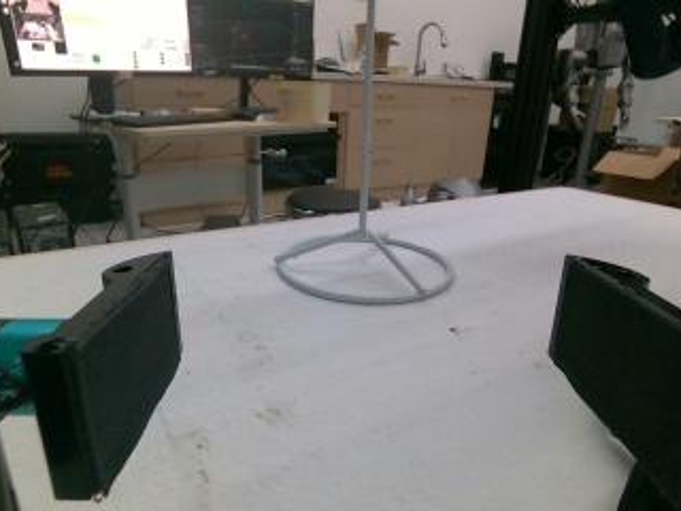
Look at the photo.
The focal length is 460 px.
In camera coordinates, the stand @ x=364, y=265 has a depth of 37.8 cm.
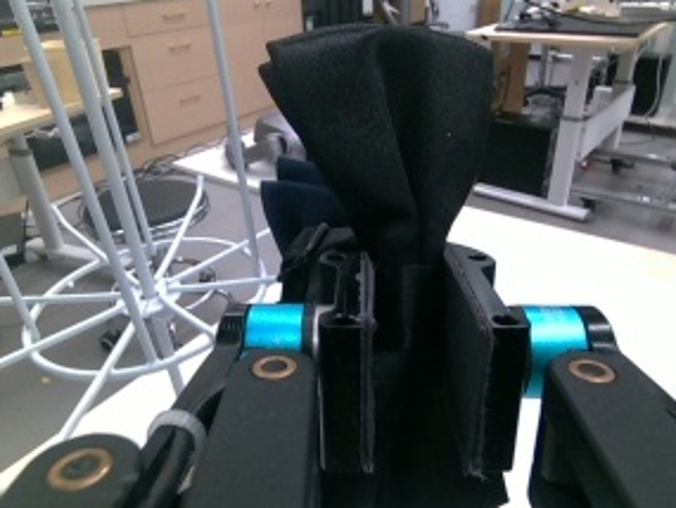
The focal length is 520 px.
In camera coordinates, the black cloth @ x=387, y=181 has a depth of 9.2 cm.
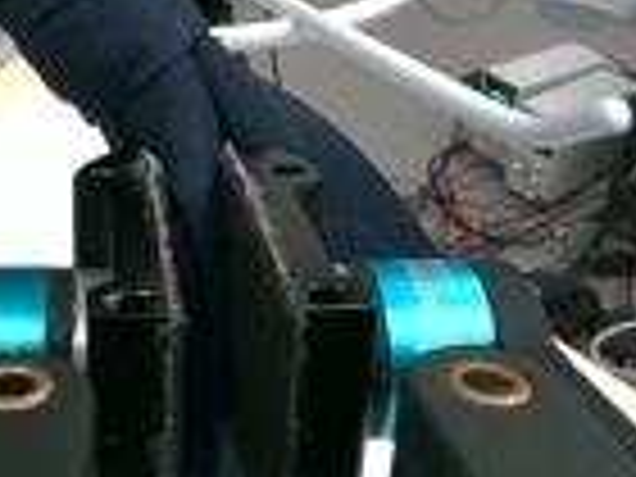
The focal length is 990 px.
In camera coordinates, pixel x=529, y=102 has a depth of 165.0 cm.
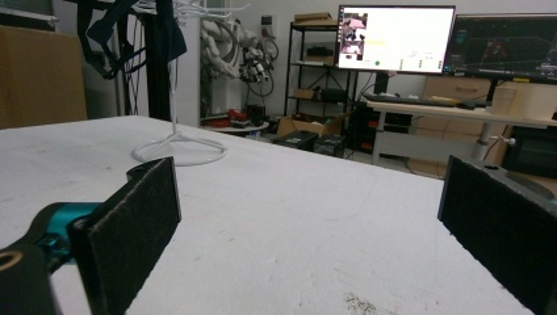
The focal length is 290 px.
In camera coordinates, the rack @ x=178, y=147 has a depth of 46.4 cm.
